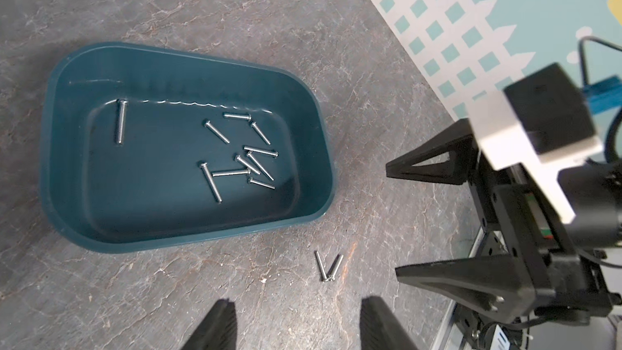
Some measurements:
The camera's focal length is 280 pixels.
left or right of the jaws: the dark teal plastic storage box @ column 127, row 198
Left.
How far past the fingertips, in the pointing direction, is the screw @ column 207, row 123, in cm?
22.9 cm.
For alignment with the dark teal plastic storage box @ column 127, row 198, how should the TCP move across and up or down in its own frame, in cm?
15.1 cm to the left, 5.5 cm down.
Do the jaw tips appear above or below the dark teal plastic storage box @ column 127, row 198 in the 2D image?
Below.
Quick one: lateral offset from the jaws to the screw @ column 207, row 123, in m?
0.096 m to the left.
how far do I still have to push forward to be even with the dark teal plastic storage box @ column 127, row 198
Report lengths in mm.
146 mm.
